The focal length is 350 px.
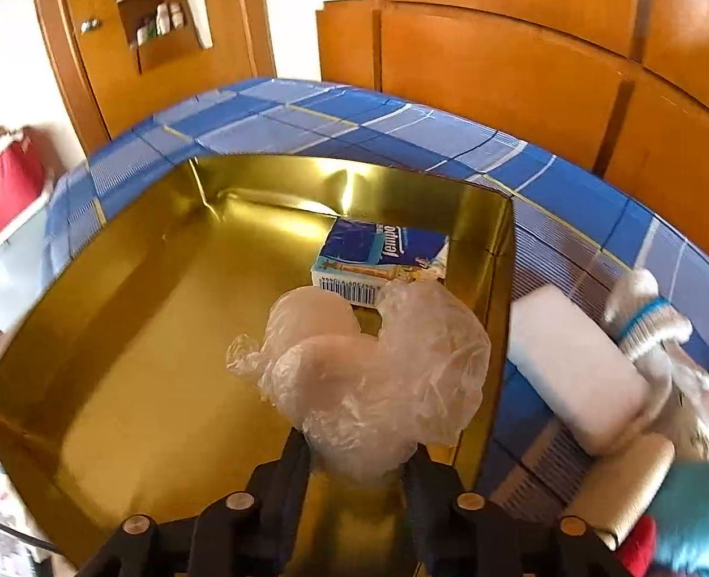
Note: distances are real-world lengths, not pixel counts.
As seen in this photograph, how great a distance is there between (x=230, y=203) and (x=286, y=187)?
0.199 ft

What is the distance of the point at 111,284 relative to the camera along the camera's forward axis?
22.8cm

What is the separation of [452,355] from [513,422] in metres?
0.090

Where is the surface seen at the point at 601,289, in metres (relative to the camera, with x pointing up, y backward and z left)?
(0.007, -0.209, -0.180)

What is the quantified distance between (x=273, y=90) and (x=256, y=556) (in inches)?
26.11

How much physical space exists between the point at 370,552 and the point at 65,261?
1.212 feet

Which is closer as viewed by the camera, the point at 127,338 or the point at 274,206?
the point at 127,338

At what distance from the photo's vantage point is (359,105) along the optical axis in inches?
17.86

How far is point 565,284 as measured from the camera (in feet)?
0.696

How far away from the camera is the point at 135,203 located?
0.235 meters

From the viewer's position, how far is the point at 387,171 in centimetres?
22.7

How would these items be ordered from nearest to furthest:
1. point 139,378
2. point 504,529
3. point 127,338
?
point 504,529 → point 139,378 → point 127,338

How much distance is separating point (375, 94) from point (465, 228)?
362mm

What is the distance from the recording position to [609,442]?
120mm

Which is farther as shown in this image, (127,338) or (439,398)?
(127,338)

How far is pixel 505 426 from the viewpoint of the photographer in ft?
0.499

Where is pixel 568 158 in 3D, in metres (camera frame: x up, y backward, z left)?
(0.170, -0.350, -0.259)

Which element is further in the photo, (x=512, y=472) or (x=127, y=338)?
(x=127, y=338)

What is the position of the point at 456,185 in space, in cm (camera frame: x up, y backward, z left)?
(6.8, -21.2, -6.5)

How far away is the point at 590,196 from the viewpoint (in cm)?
28.5

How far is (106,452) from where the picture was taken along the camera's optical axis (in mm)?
147

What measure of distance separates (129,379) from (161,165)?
0.313m

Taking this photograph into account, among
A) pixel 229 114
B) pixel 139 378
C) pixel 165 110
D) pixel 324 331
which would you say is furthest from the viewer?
pixel 165 110
